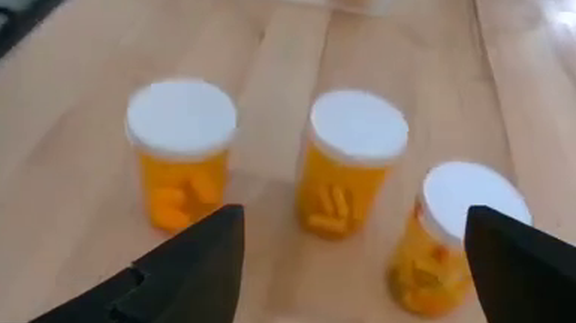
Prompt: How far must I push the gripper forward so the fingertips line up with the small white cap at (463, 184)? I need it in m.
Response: 0.086 meters

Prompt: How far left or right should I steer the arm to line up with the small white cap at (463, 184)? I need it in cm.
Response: right 5.0 centimeters

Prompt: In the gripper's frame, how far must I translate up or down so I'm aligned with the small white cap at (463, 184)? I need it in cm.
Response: down 3.1 centimeters

